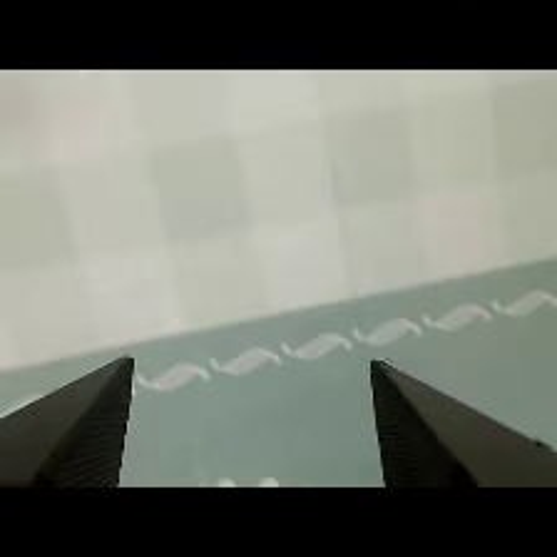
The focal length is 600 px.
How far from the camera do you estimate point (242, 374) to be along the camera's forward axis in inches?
11.31

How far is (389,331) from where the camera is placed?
0.957ft

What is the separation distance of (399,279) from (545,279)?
7.6 cm

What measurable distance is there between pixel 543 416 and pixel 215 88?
231 millimetres

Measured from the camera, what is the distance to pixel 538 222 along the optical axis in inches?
11.44

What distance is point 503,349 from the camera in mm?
300

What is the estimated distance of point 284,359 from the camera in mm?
288

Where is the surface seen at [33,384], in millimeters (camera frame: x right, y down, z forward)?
(-104, 44, 274)

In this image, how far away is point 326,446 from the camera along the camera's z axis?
0.298 m

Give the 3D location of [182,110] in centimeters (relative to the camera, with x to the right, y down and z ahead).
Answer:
(-3.3, -7.7, 25.9)

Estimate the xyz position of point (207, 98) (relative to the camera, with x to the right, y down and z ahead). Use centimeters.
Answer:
(-2.2, -8.2, 25.9)

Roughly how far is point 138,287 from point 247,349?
0.059 metres

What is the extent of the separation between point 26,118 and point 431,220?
0.187 m

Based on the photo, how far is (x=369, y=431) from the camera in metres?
0.299

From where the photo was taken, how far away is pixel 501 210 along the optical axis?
28.7cm

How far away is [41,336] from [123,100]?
4.38 inches

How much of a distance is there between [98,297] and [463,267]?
0.174 metres

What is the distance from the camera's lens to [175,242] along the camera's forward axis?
271 mm
